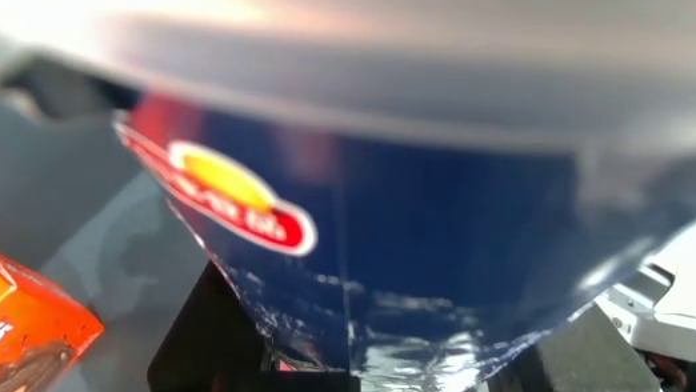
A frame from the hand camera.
- measured depth of the point at (140, 202) (centimetres): 28.5
- range to the point at (100, 298) (centimetres): 25.5
- the point at (91, 162) camera range (centimetres): 29.1
- range to the point at (23, 380) (centimetres): 19.6
